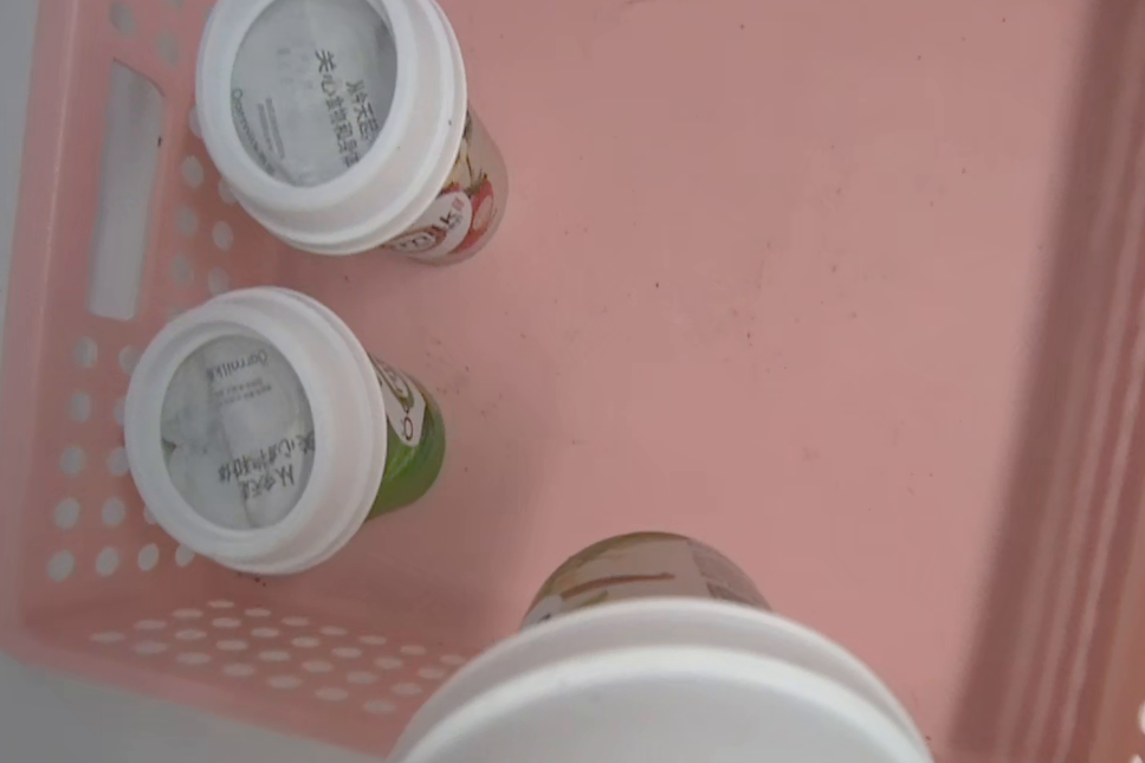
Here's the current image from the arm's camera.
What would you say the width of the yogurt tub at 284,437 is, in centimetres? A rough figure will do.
7

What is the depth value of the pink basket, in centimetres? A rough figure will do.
25

